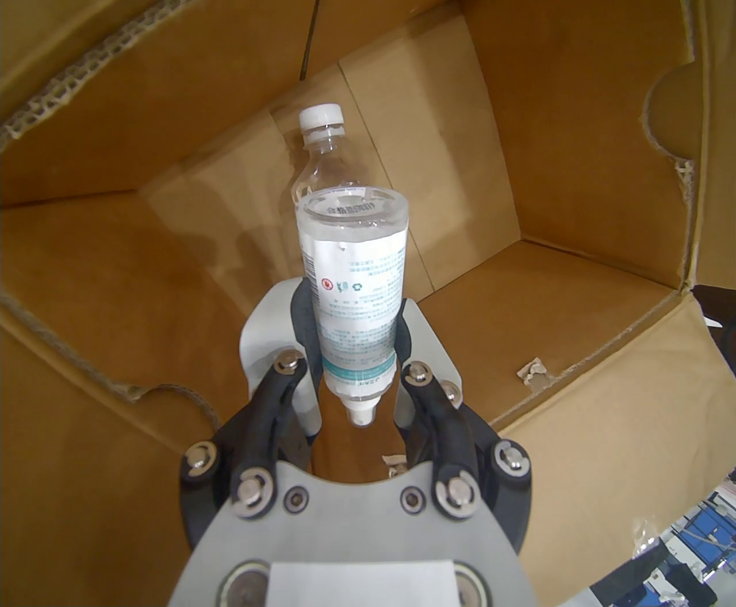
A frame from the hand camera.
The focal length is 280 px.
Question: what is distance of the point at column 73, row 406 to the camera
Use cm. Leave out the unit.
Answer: 8.6

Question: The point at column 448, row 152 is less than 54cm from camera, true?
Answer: yes

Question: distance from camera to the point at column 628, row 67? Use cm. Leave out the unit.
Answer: 12.9

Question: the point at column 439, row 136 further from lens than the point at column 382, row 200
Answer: yes

